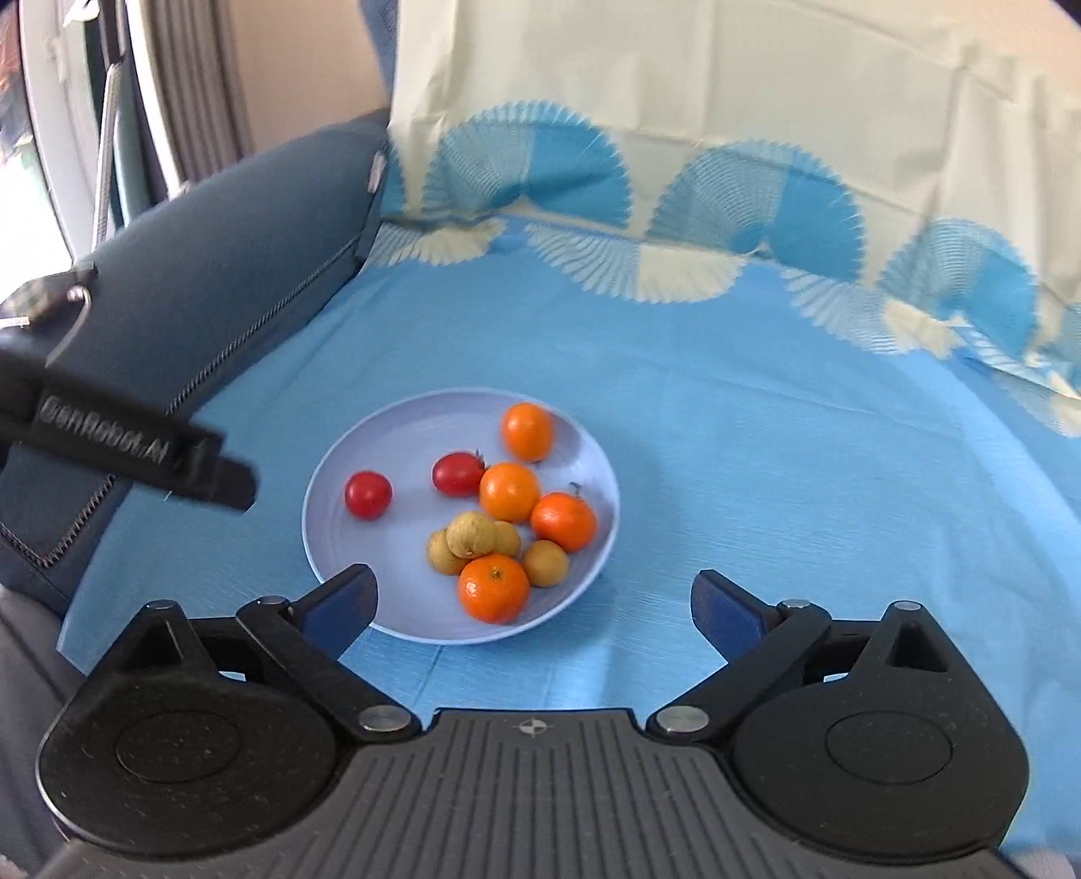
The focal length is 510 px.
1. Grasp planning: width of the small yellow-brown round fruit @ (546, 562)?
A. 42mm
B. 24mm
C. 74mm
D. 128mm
B
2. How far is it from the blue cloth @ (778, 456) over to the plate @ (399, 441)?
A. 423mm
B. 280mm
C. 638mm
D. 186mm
B
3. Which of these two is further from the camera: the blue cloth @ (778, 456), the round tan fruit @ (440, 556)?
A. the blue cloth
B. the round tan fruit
A
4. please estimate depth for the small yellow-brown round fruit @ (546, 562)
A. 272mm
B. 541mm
A
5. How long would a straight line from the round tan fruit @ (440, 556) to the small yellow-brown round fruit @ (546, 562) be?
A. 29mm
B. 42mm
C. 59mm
C
